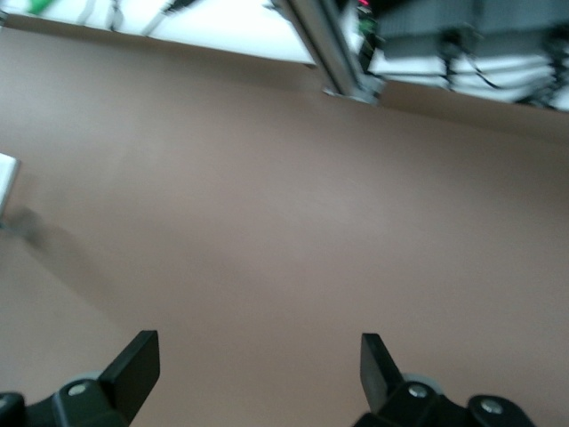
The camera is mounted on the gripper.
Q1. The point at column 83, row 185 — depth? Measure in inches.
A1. Around 29.9 in.

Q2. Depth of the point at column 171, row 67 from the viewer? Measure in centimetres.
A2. Close to 71.1 cm.

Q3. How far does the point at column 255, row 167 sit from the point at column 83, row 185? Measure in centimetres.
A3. That's roughly 44.0 cm.

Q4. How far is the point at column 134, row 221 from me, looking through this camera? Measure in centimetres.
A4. It's 67.4 cm away.

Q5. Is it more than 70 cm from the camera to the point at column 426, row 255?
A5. no

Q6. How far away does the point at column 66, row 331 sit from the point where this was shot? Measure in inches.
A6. Depth: 27.5 in.

